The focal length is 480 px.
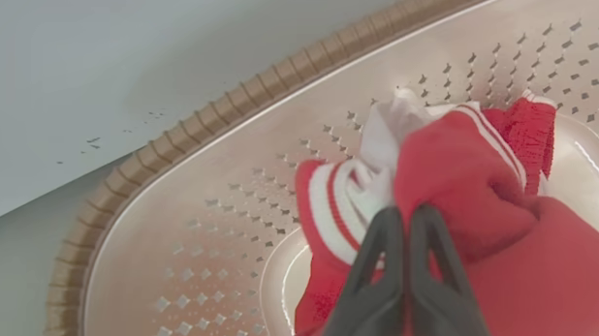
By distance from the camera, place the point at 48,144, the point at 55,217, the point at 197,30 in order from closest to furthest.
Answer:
the point at 197,30 < the point at 48,144 < the point at 55,217

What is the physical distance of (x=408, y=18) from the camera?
0.181m

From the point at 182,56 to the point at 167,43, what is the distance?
0.015 metres

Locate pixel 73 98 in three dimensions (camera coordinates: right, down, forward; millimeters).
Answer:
(-108, -34, 267)

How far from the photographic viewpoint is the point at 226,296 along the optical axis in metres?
0.257

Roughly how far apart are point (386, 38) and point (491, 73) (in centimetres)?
6.7

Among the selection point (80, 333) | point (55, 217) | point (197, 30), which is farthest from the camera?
point (55, 217)

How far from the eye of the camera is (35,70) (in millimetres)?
239

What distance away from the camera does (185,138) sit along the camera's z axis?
0.200 m

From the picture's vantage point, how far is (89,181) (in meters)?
0.383

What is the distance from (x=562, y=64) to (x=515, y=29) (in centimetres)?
4.6

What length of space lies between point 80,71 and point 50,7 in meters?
0.047

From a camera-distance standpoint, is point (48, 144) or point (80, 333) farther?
point (48, 144)

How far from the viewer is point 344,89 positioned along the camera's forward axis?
0.675 feet

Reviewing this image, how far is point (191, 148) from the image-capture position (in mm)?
205

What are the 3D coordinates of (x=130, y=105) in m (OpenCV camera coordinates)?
(-0.089, -0.034, 0.290)

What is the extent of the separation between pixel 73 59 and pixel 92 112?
0.052 metres

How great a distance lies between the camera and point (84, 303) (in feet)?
0.637

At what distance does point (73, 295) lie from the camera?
19.1 centimetres

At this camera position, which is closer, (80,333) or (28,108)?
(80,333)

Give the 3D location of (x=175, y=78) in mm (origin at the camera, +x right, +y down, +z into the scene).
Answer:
(-63, -46, 276)

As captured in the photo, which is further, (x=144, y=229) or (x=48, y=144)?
(x=48, y=144)
